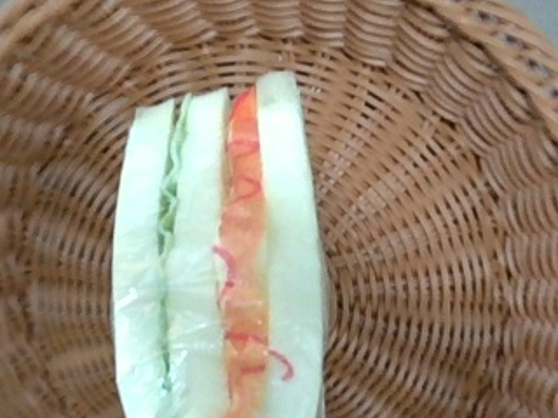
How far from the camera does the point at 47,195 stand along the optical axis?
302mm

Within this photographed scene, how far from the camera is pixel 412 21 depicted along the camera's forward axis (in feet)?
0.83

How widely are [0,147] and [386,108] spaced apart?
0.16 m

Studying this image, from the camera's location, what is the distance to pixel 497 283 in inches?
11.41

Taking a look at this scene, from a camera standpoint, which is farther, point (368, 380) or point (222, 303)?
point (368, 380)

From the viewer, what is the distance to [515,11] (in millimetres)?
235

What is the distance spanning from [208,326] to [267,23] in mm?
160

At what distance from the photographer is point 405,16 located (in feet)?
0.82

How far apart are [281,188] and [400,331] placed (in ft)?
0.48

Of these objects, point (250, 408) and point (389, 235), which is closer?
point (250, 408)

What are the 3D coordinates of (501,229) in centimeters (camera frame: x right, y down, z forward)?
(9.4, 0.9, 28.7)

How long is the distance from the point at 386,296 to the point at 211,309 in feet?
0.50

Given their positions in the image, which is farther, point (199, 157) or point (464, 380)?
point (464, 380)

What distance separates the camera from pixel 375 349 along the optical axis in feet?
0.97

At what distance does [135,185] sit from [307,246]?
0.05 metres

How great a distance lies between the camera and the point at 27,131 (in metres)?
0.28

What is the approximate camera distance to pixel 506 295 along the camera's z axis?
28.8cm

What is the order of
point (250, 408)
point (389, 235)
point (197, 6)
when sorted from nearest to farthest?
point (250, 408) < point (197, 6) < point (389, 235)

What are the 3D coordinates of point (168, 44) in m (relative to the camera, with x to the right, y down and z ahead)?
(-0.046, -0.068, 0.286)

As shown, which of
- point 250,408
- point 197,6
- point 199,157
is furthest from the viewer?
point 197,6

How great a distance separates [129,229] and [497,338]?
0.19 m

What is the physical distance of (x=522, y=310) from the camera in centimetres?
28.1

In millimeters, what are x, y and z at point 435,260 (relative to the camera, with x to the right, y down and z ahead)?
(67, 22, 289)
